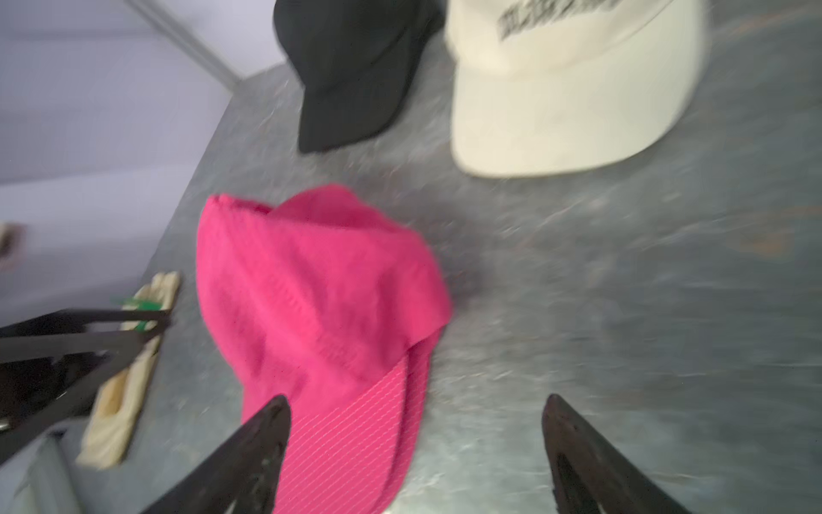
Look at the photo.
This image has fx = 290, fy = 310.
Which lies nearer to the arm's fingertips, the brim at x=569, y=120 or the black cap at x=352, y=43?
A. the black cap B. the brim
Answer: B
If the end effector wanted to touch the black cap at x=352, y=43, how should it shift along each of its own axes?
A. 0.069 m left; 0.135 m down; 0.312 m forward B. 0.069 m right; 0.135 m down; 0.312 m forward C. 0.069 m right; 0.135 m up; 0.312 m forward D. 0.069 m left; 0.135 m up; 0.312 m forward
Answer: D
